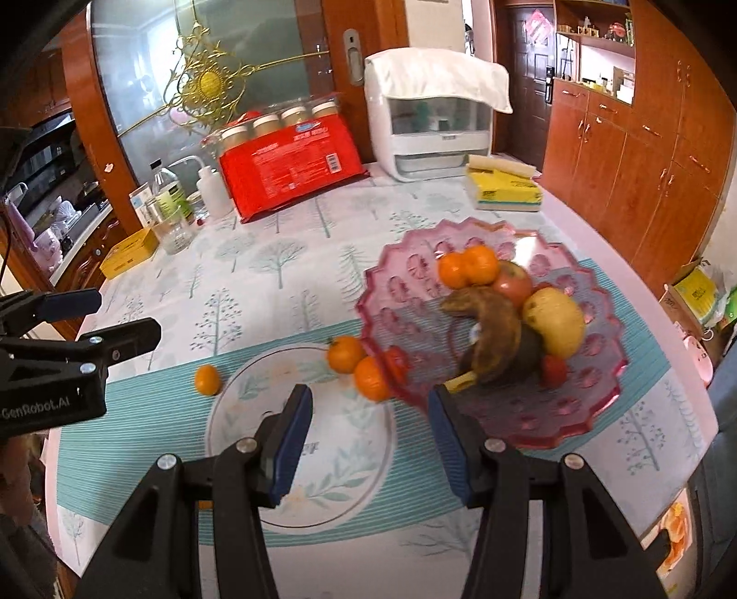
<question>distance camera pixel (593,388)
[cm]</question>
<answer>18.6</answer>
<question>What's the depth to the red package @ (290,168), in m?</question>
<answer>0.493</answer>
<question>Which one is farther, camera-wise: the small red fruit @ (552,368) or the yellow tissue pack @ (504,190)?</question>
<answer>yellow tissue pack</answer>
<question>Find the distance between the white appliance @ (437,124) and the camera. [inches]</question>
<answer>18.2</answer>
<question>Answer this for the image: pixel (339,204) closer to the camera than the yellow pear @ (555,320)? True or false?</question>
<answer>false</answer>
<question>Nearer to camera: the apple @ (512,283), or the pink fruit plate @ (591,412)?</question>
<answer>pink fruit plate</answer>
